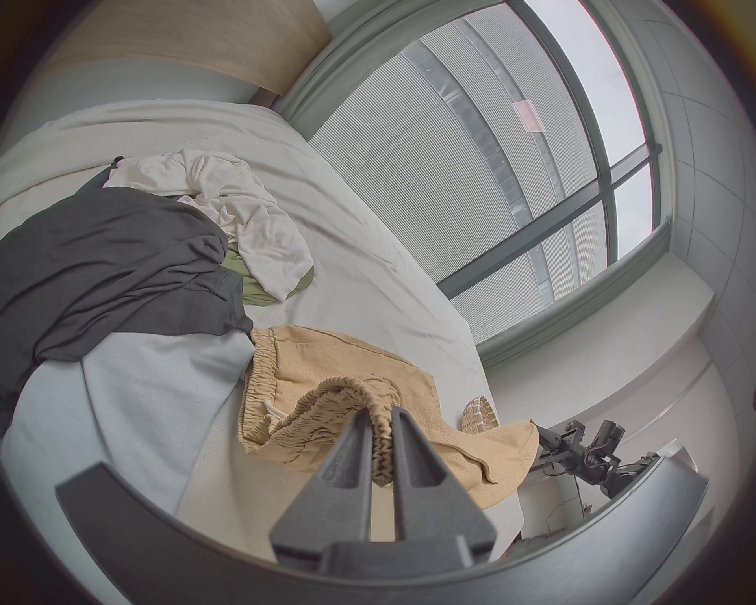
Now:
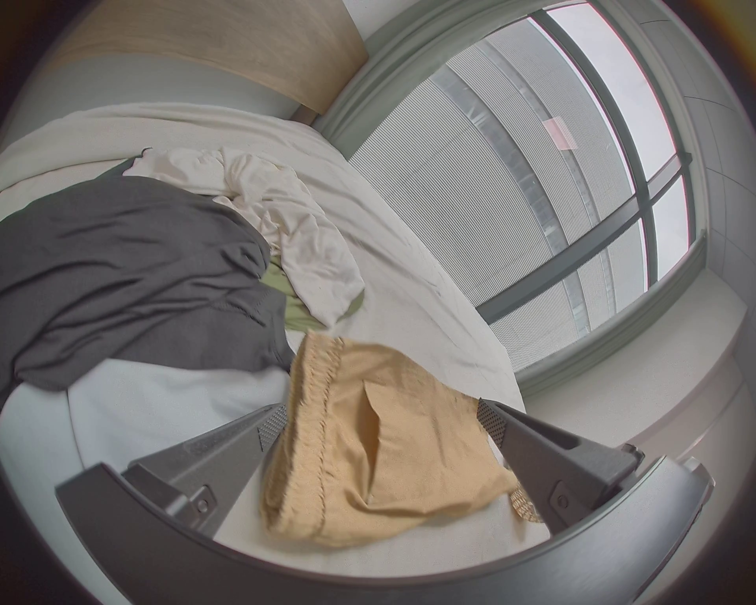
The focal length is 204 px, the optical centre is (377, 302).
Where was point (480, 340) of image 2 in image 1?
[436, 313]
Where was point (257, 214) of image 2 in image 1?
[215, 208]
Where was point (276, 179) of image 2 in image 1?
[230, 176]
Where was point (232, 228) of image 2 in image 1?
[196, 223]
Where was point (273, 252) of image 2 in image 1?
[230, 240]
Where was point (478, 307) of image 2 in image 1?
[442, 280]
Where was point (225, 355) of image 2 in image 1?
[197, 323]
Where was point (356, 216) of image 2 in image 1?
[311, 200]
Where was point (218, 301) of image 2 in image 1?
[189, 283]
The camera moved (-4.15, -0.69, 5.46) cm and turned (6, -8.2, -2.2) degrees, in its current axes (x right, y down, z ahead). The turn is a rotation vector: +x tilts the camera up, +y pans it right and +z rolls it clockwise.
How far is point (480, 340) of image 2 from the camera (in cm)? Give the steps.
Same point in image 1: (436, 313)
Lens distortion: too large to triangulate
Depth by eye ~ 83.6 cm
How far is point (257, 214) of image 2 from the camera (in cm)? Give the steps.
Same point in image 1: (215, 208)
Lens distortion: too large to triangulate
Depth by eye ~ 20.6 cm
